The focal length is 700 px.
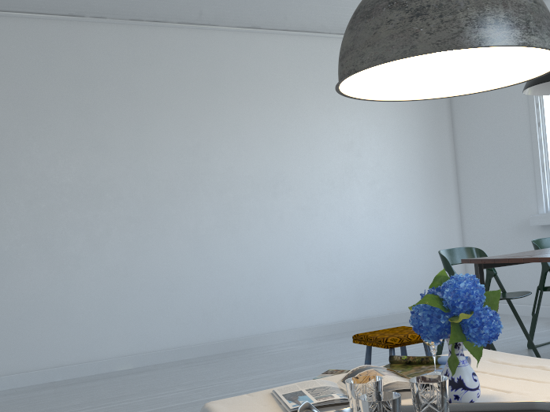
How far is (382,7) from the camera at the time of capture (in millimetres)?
1679

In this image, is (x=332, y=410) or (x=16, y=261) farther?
(x=16, y=261)

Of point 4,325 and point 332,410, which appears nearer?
point 332,410

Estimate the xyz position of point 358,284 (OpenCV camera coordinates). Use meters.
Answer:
(1.04, 0.98, 8.59)

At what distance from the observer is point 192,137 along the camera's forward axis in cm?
785

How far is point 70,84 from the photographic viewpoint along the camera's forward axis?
7355mm

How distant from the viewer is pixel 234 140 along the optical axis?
8.05 metres

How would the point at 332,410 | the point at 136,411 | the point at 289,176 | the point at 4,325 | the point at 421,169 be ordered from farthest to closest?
the point at 421,169 → the point at 289,176 → the point at 4,325 → the point at 136,411 → the point at 332,410

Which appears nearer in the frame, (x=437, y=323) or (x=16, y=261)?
(x=437, y=323)

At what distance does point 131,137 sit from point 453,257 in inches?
145

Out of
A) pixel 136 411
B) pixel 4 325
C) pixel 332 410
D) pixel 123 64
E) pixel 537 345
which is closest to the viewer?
pixel 332 410

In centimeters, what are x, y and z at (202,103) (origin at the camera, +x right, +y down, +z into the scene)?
(-81, -114, 793)

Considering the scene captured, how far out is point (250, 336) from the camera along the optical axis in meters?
7.91

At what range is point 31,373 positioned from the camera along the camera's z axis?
6938mm

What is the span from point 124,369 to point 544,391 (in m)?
6.02

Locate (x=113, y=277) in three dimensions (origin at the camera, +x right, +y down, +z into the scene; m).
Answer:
(-1.68, 0.75, 7.36)

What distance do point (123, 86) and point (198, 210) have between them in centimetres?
153

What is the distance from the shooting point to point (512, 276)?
27.9 ft

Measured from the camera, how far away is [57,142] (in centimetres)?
725

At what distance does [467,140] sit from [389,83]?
7.36 meters

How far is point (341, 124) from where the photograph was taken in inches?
341

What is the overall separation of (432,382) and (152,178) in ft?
20.5

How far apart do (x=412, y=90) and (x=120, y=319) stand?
5802mm
